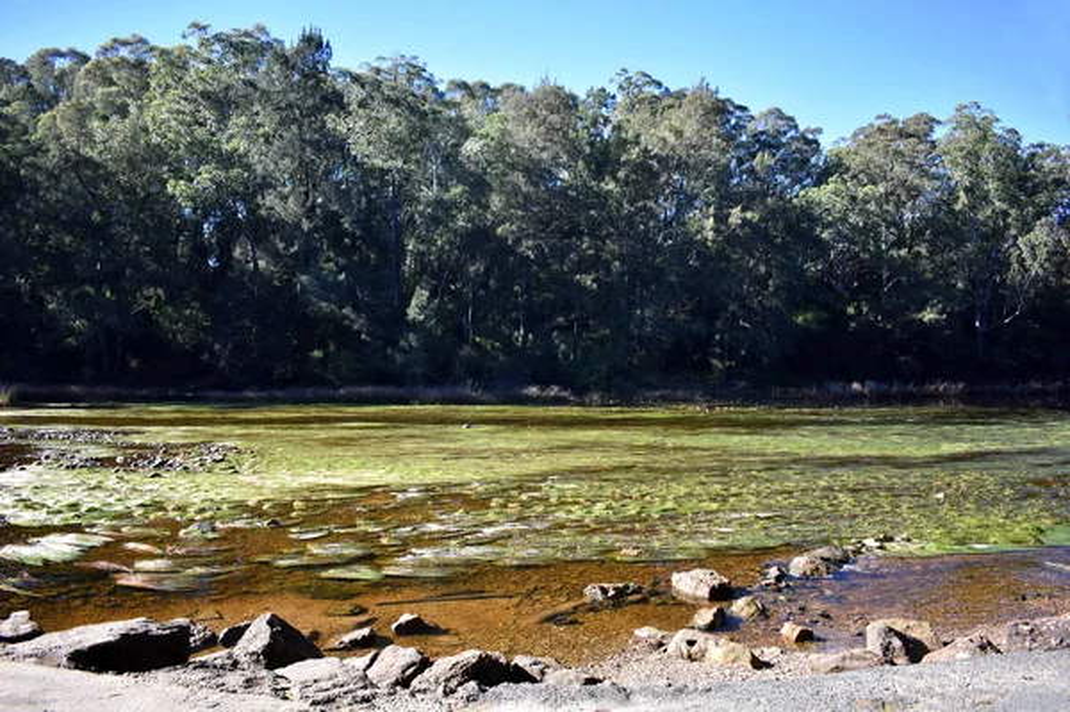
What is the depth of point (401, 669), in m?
4.164
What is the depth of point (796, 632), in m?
5.168
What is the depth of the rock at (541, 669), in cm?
436.9
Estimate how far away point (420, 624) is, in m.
5.285
